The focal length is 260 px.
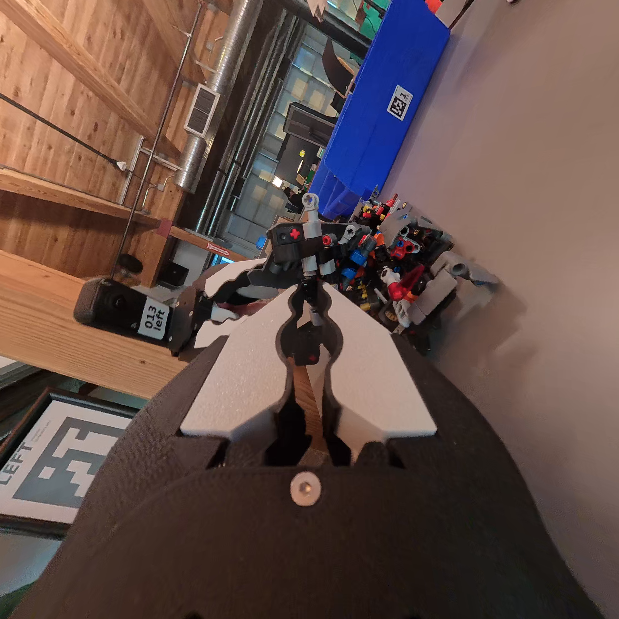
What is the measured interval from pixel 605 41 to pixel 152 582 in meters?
0.28

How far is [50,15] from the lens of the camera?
194.1cm

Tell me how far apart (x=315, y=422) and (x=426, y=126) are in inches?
25.08

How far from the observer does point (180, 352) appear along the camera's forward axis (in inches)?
10.37

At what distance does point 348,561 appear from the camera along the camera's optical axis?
0.135 ft

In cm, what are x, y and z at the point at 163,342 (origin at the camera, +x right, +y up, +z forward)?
(-15.7, -3.6, 28.1)

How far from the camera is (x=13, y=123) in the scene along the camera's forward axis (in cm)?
234.3

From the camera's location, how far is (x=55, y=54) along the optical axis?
2335 mm

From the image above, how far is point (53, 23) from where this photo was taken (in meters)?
1.98

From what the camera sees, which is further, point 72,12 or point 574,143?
point 72,12

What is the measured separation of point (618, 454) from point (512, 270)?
8.9cm

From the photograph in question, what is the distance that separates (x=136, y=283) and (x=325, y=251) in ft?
19.16

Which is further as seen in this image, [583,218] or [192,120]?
[192,120]

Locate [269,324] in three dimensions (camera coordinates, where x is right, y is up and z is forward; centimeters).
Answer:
(-1.5, -0.6, 9.9)

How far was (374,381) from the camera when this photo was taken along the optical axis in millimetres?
76

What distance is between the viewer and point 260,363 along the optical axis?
82mm

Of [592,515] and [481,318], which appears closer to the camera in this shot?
[592,515]

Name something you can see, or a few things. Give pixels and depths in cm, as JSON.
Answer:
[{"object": "black sub-assembly", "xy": [301, 244], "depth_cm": 13.4}]
